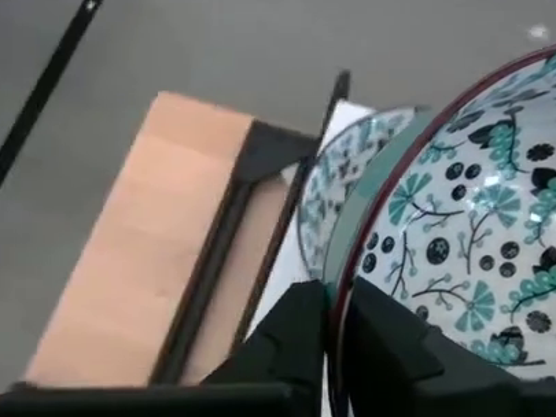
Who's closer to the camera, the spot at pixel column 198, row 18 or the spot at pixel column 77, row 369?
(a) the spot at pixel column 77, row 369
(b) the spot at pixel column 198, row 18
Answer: (a) the spot at pixel column 77, row 369
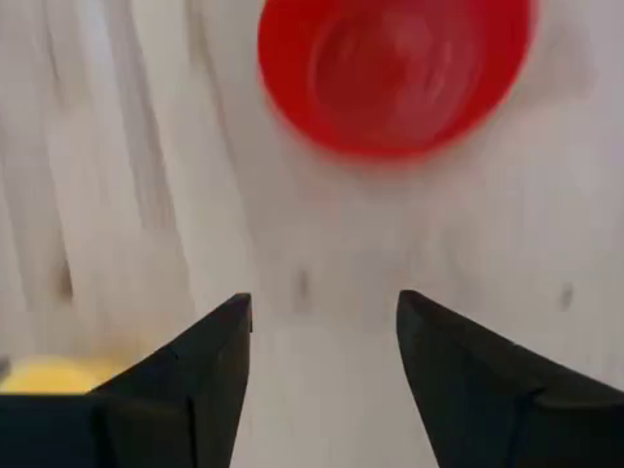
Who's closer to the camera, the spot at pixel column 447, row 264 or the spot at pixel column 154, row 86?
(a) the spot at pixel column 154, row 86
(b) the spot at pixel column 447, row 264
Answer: (b) the spot at pixel column 447, row 264
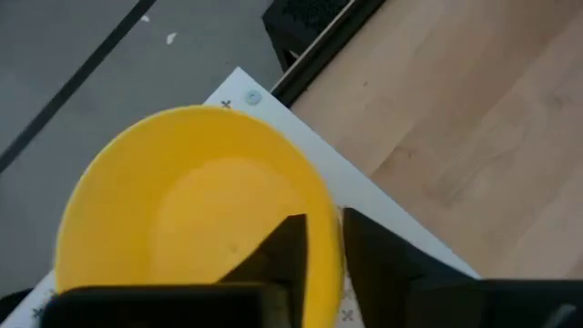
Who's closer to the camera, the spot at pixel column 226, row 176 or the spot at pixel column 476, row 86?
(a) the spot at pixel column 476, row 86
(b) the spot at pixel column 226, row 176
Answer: (b) the spot at pixel column 226, row 176
